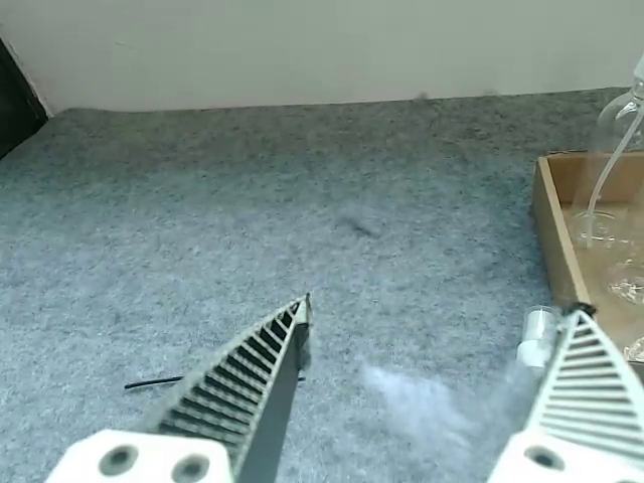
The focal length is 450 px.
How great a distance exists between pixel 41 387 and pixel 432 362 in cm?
24.0

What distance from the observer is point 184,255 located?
1.143 ft

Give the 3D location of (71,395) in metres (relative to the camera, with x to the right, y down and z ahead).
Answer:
(-0.151, 0.094, 0.277)

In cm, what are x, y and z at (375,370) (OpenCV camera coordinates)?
(3.1, 7.3, 25.6)

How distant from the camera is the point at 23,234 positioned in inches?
15.71

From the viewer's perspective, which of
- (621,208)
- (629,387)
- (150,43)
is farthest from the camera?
(150,43)

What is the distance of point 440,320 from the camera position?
0.892 feet

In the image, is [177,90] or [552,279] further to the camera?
[177,90]

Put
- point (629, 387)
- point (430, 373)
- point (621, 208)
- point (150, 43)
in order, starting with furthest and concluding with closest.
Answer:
point (150, 43) > point (621, 208) > point (430, 373) > point (629, 387)

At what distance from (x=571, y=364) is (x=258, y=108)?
450mm

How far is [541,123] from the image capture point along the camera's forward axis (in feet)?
1.293

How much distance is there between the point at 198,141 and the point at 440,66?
247mm

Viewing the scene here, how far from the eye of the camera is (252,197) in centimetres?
38.5

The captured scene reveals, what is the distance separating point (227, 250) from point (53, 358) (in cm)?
13.4

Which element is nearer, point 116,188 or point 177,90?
point 116,188

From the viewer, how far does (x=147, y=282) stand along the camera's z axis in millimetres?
335

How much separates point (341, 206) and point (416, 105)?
0.159m

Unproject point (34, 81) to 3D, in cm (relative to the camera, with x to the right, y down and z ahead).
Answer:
(-33.7, -18.8, 53.4)

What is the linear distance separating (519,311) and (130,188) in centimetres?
34.5

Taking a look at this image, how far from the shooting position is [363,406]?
0.242m

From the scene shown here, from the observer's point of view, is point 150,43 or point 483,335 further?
point 150,43

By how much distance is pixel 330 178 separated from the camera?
38.7cm

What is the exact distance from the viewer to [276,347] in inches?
4.52
